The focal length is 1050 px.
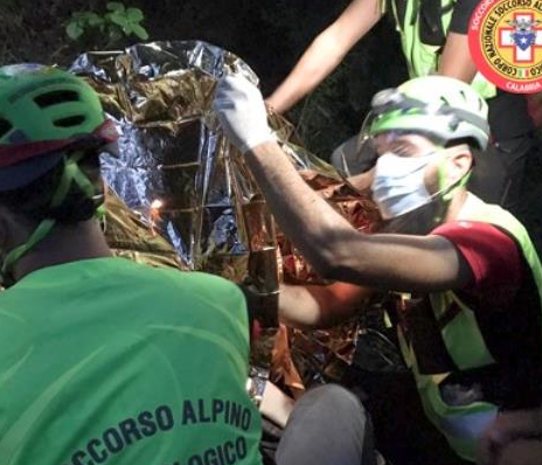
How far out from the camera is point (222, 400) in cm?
148

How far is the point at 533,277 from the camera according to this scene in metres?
2.30

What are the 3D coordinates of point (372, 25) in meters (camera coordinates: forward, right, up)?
(3.59, 0.34, 0.70)

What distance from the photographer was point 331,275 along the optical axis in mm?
2271

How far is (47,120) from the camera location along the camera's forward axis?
160cm

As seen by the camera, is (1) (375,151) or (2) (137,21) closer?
(1) (375,151)

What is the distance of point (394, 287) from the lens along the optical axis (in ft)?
7.39

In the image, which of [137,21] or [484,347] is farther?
[137,21]

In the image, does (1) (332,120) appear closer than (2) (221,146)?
No

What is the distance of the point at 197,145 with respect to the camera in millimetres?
2651

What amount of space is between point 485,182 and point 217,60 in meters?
0.80

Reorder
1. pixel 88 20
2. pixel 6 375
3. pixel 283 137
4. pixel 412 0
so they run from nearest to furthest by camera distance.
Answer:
pixel 6 375 < pixel 283 137 < pixel 412 0 < pixel 88 20

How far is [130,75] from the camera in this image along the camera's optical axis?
2747 mm

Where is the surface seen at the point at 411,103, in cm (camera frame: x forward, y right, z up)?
(241, 32, 29)

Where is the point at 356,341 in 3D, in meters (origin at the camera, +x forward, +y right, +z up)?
(2.88, 0.24, -0.30)

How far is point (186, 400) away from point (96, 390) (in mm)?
128

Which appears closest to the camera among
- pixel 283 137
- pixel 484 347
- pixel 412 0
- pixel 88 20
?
pixel 484 347

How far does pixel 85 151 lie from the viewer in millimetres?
1637

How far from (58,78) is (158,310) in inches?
19.0

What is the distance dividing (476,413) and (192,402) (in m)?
1.06

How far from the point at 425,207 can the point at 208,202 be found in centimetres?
52

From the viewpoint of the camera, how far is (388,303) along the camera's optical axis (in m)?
2.66

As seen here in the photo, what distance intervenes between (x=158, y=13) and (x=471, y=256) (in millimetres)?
4067
